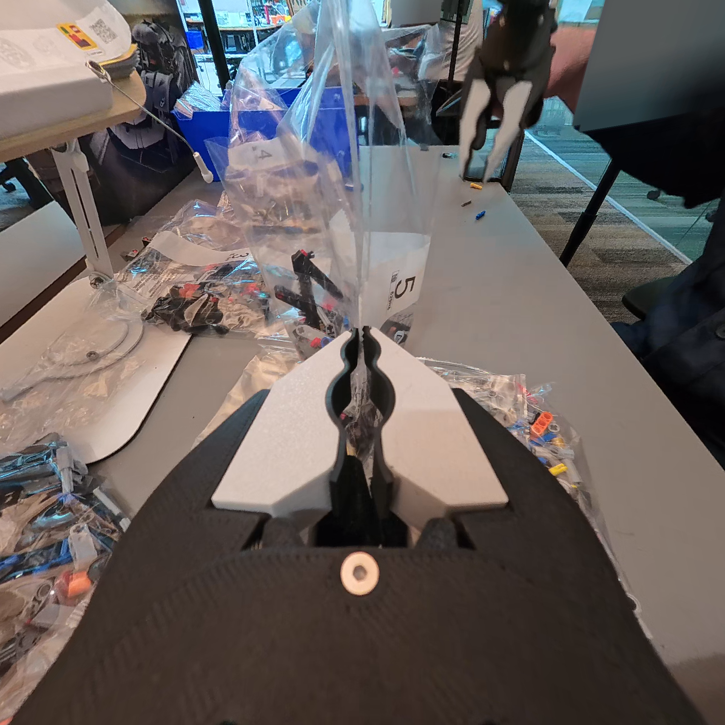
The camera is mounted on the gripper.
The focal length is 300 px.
What's the 3D distance pixel (640, 525) to pixel (712, 355)?
That's roughly 20.3 cm.
What's the 3D distance pixel (207, 111) to pixel (337, 274)?
That's roughly 53.6 cm.
What's the 3D distance pixel (521, 44) to pixel (724, 556)?
That's roughly 49.1 cm.
Compute the depth of pixel (640, 525) in camera coordinates.
Roughly 18.1 cm.
Depth to pixel (207, 111), please.
Approximately 47.9 cm.
Let me know the depth of pixel (508, 58).
Pixel (508, 58) sits about 34.6 cm away.
i need the depth for pixel (521, 44)
33.7 cm.
Pick the farther one: pixel (337, 274) or pixel (712, 355).
It's pixel (712, 355).
